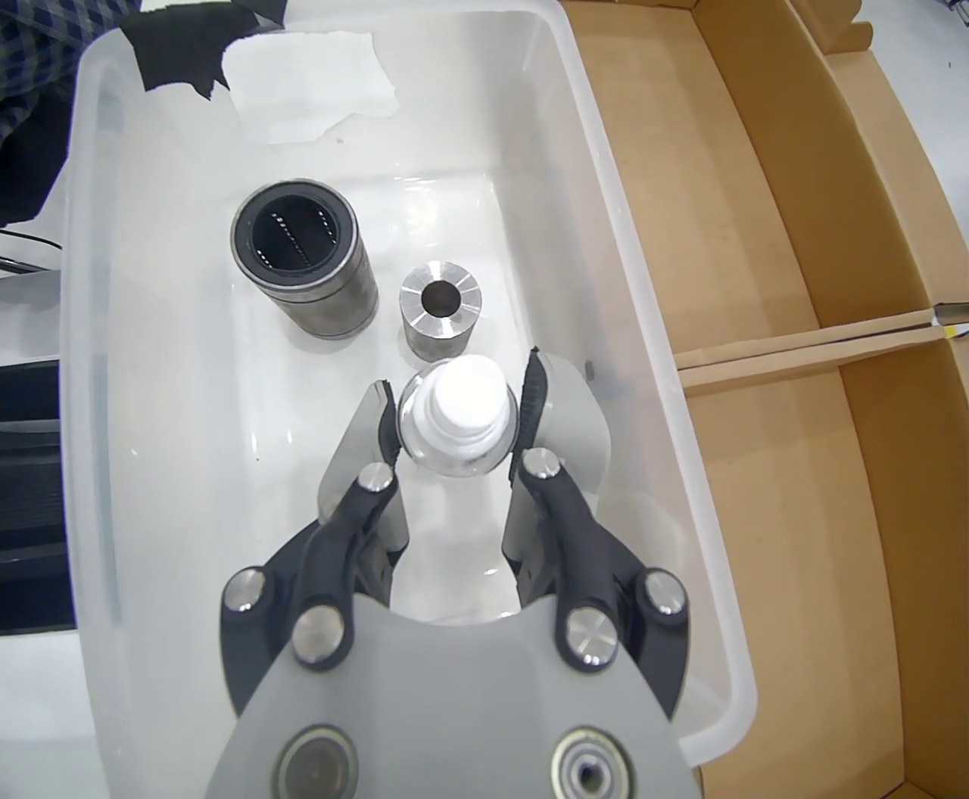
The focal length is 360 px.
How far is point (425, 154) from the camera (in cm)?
21.5
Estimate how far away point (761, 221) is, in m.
0.249
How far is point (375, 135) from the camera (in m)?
0.195
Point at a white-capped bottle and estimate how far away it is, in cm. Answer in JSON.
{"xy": [456, 408], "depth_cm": 9.4}
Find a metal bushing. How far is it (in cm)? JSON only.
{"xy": [297, 245], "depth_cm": 17.7}
